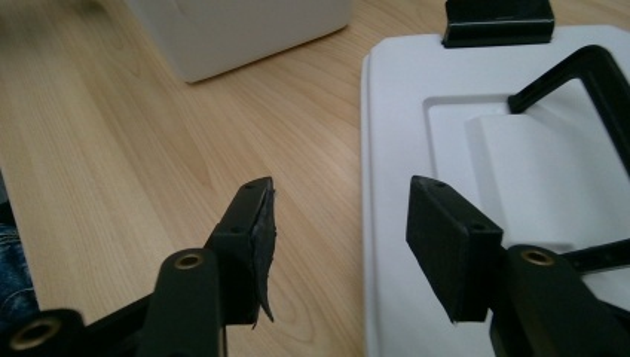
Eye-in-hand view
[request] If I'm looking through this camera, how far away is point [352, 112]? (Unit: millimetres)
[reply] 238
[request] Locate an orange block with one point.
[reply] not in this picture
